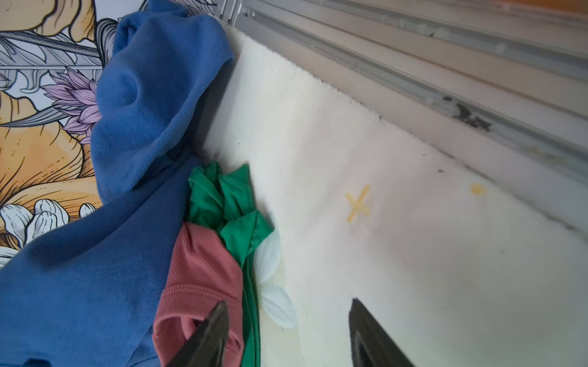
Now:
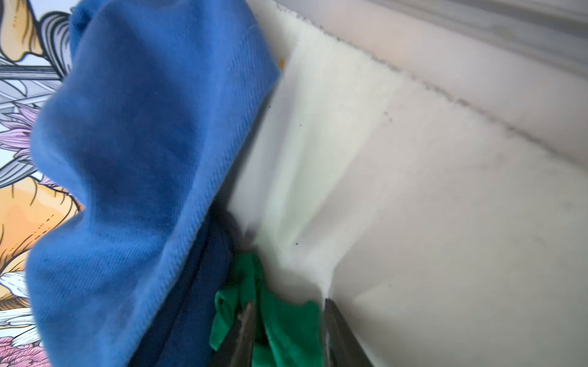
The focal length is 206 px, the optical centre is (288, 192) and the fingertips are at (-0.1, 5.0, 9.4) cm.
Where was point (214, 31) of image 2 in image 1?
[204, 36]
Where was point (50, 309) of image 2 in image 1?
[102, 153]
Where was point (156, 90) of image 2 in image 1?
[172, 59]
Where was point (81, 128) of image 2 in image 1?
[139, 63]
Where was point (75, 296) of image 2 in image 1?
[115, 149]
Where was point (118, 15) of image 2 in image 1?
[155, 21]
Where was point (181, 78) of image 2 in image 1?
[184, 57]
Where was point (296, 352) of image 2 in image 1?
[235, 182]
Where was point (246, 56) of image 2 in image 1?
[218, 45]
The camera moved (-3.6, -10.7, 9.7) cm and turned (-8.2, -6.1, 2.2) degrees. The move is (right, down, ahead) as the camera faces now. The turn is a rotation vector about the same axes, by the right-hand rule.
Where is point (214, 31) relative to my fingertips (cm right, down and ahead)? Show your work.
In image 1: (204, 36)
Lens distortion: small, but non-square pixels can throw off triangulation
Depth by eye: about 10.7 cm
Right of the camera: about -3.8 cm
Down from the camera: about -7.8 cm
From the fingertips = (right, down, depth) - fingertips = (-3.8, -7.8, 10.7) - (-0.1, 5.0, 9.4) = (-3.7, -12.8, 1.3) cm
Between the fingers? no
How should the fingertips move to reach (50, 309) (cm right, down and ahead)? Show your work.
In image 1: (102, 153)
Lens distortion: small
Corrected for the turn = (102, 153) rotated by (8.2, 6.1, -2.2) degrees = (131, 133)
Disparity in y = 133 - 309 = -176 px
Pixels from centre = 133 - 192 = -59 px
Depth = (focal length * move down - pixels from centre * move ahead) / disparity = (206 * (-10.7) - (-59) * 9.7) / (-176) = (-2204.2 - (-572.3)) / (-176) = -1631.9 / (-176) = 9.3 cm
Right of the camera: about -10.8 cm
Down from the camera: about 4.9 cm
From the fingertips = (right, down, depth) - fingertips = (-10.8, 4.9, 9.3) - (-0.1, 5.0, 9.4) = (-10.7, -0.1, -0.1) cm
Between the fingers? no
